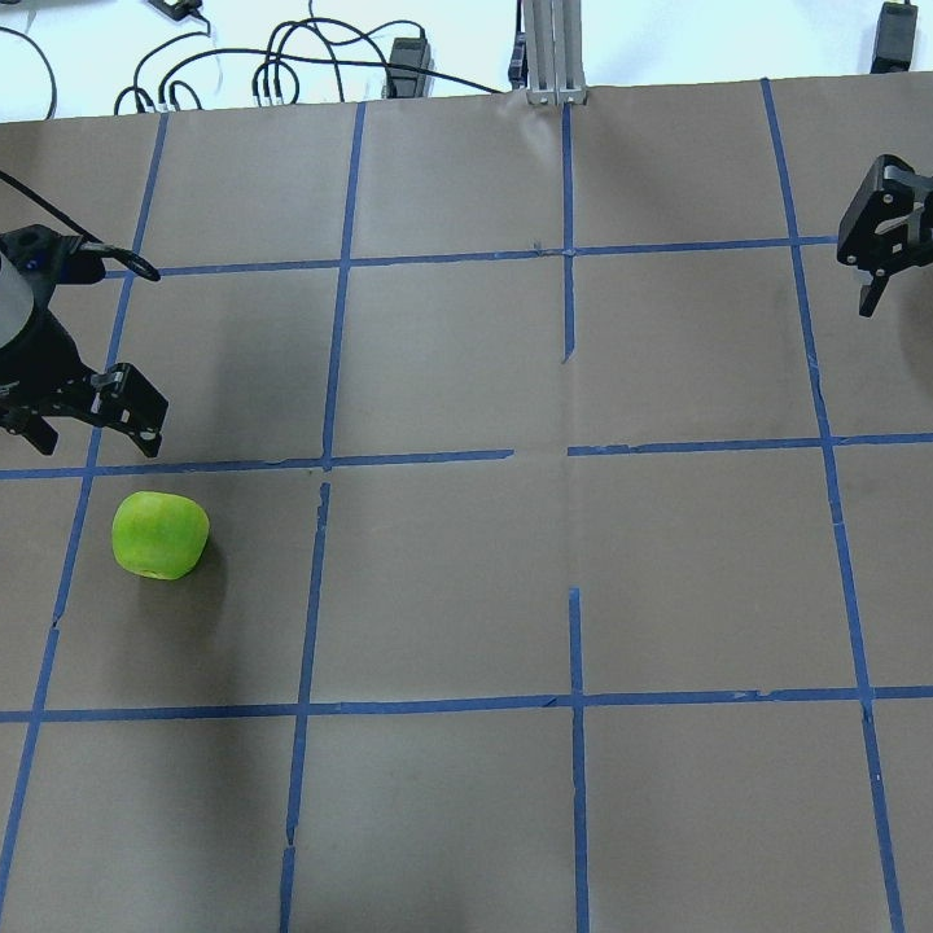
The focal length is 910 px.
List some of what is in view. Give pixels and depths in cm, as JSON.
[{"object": "aluminium frame post", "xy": [553, 29], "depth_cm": 97.1}]
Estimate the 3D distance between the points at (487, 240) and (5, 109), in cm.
74.5
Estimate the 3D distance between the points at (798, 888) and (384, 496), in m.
0.494
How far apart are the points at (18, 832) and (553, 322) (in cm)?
67.1
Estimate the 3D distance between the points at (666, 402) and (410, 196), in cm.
39.0
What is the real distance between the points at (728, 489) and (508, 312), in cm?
29.6
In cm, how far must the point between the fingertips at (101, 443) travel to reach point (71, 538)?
16.3
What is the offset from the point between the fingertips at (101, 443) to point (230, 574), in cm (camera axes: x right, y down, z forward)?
7.6, 12.1, 9.1
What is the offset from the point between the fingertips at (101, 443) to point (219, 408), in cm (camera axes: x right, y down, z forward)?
3.7, -4.0, 16.9
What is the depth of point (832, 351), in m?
0.912
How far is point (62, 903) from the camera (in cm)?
74.2
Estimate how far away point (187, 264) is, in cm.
100.2
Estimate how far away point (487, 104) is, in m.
1.083
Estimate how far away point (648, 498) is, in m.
0.861
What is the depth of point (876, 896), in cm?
71.3
